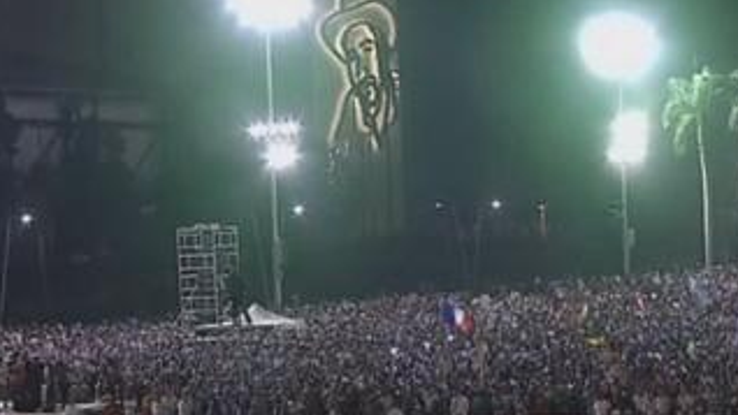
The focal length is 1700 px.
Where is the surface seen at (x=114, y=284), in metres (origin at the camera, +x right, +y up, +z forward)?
(-8.41, -2.55, 57.35)

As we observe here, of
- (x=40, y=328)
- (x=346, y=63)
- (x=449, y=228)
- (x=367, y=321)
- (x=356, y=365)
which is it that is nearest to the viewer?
(x=356, y=365)

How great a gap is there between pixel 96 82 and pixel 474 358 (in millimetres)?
43680

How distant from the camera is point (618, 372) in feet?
82.1

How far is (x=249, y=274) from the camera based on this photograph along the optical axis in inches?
2470

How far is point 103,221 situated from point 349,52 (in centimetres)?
1135

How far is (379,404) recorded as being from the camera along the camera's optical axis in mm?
23983

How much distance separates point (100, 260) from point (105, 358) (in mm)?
29480

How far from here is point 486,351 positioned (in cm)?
2752

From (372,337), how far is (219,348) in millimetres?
2853

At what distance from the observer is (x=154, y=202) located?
62.9 meters

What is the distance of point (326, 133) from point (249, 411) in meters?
43.2

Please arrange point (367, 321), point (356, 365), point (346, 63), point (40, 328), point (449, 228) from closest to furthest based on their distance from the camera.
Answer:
1. point (356, 365)
2. point (367, 321)
3. point (40, 328)
4. point (346, 63)
5. point (449, 228)

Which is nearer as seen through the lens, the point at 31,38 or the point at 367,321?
the point at 367,321

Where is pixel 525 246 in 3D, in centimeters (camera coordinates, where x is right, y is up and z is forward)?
(690, -174, 7473)

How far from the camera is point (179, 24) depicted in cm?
7076

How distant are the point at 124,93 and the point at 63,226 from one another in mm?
9969

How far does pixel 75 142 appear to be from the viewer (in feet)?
204

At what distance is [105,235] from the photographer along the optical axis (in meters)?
59.5

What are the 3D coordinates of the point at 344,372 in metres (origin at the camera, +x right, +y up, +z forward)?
(-0.36, -2.47, 25.59)

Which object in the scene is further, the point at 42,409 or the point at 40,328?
the point at 40,328

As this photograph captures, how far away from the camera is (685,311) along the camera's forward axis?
34.3 metres

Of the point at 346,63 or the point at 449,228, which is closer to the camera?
the point at 346,63
